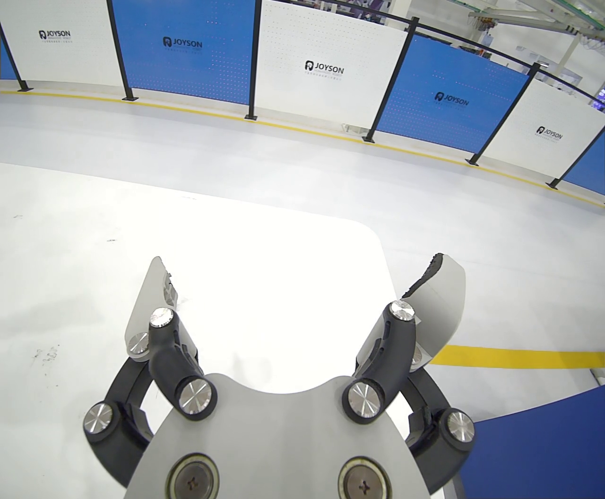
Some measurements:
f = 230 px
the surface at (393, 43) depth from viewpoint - 1.93 meters
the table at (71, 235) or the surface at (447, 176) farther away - the surface at (447, 176)
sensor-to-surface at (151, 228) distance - 0.36 meters
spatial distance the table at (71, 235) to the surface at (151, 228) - 0.11 meters
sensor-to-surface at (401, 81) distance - 2.15 meters
